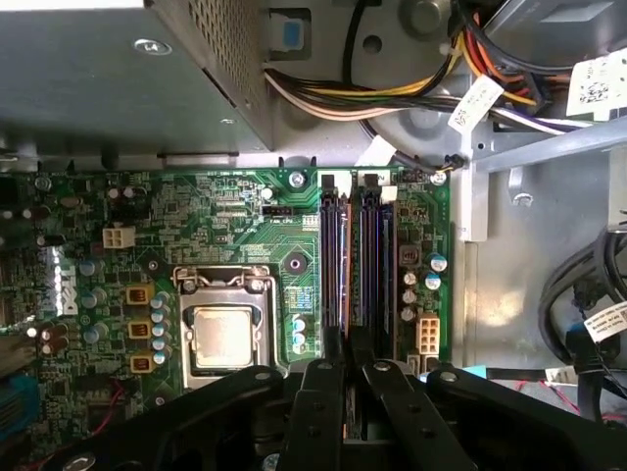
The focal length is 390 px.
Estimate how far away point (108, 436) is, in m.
0.082
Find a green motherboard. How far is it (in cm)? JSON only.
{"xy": [151, 284], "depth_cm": 20.3}
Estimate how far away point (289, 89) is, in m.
0.183
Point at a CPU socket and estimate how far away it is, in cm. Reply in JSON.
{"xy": [227, 301], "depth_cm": 20.0}
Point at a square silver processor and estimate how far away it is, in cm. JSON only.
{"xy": [222, 328], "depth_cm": 20.1}
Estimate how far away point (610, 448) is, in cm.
7.4
